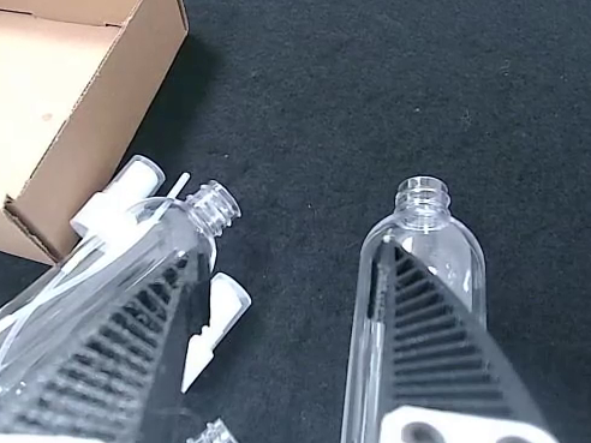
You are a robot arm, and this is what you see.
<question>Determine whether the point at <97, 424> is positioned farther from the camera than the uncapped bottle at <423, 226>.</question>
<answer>No</answer>
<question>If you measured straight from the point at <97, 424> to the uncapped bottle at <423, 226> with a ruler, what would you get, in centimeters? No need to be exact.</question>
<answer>approx 13cm</answer>
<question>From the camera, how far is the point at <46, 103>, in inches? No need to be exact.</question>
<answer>11in from the camera.</answer>
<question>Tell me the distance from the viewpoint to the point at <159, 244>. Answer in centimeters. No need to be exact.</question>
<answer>Around 20cm.</answer>
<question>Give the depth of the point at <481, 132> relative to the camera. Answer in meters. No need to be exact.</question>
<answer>Roughly 0.25m from the viewpoint.</answer>
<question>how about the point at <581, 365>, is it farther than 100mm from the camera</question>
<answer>Yes</answer>
